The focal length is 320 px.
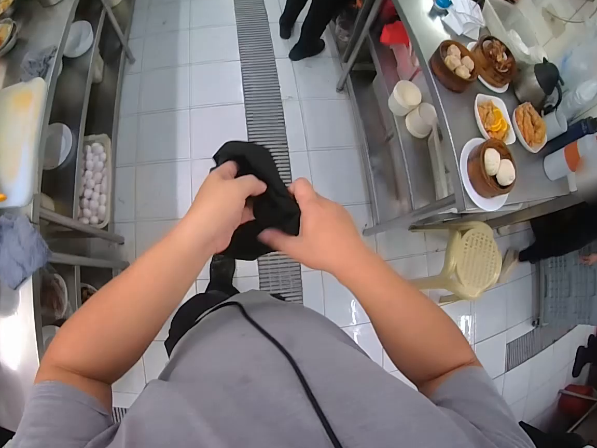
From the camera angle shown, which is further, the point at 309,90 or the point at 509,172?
the point at 309,90

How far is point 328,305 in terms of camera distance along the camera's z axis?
60.52 inches

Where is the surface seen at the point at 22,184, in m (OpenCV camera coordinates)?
(-0.694, -0.084, 0.583)

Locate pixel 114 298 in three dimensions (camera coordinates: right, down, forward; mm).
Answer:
(-197, 88, 303)

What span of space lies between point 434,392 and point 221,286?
118.8 cm

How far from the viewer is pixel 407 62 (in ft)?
3.49

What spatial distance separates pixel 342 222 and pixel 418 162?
0.86 meters

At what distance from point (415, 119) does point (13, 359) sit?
1497 mm

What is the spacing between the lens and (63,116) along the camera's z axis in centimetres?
94.5

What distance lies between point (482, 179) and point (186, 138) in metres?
1.32

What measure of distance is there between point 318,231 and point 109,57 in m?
1.68

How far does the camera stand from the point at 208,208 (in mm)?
349

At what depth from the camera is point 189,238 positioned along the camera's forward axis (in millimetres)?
336

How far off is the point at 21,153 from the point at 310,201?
29.92 inches

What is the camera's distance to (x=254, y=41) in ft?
5.50

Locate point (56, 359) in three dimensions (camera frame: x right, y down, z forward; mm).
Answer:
(-262, 166, 262)

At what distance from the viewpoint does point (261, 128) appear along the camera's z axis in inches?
63.16

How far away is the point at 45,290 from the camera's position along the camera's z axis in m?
0.80

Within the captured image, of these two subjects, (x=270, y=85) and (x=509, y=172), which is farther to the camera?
(x=270, y=85)

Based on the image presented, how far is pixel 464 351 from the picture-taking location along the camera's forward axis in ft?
1.20
